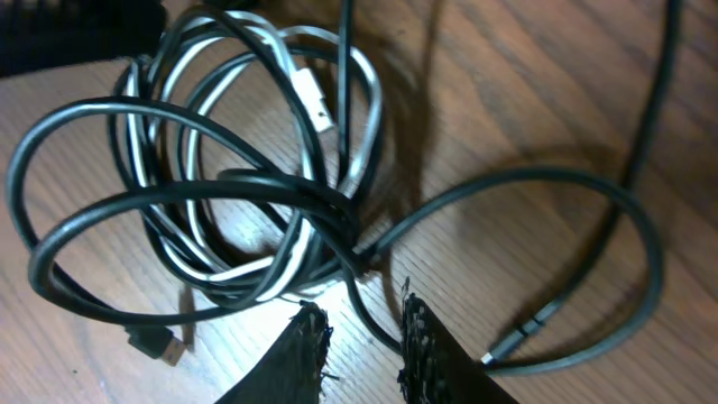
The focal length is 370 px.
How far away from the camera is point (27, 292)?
0.232 metres

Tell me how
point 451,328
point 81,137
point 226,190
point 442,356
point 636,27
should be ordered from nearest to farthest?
point 442,356 → point 226,190 → point 636,27 → point 451,328 → point 81,137

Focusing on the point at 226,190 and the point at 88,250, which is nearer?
the point at 226,190

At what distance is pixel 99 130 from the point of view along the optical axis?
19.7 cm

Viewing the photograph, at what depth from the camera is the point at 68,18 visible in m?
0.101

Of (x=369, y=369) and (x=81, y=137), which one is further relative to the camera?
(x=81, y=137)

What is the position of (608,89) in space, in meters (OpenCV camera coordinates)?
(0.090, -0.040, 0.129)

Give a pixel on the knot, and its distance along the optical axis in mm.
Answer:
(341, 229), 124 mm

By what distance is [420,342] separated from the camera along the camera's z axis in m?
0.076

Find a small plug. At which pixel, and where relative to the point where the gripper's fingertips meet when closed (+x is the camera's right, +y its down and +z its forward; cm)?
(527, 330), offset (7.0, 1.8, 5.2)

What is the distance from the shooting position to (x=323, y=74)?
6.21 inches

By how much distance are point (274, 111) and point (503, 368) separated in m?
0.149

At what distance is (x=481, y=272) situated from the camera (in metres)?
0.150

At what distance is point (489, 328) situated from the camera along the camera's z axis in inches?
5.99

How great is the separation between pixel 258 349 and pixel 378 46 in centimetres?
15.7

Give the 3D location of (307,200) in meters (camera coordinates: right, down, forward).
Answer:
(-0.014, 0.000, 0.109)

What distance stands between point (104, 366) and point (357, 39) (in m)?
0.239

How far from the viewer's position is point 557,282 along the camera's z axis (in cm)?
14.2

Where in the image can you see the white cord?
[269, 45]

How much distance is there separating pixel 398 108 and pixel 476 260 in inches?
2.78
